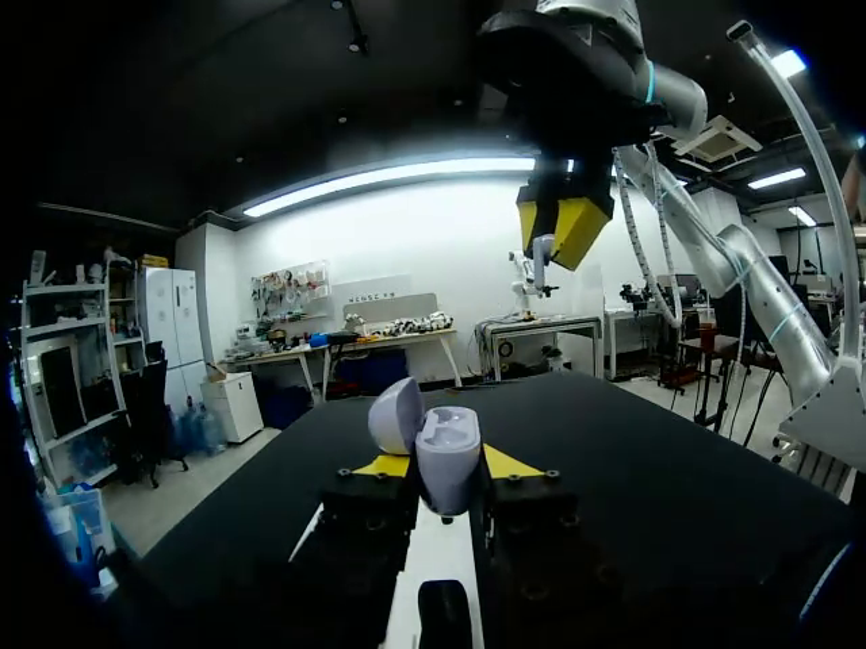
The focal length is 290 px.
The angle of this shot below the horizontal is 3 deg.
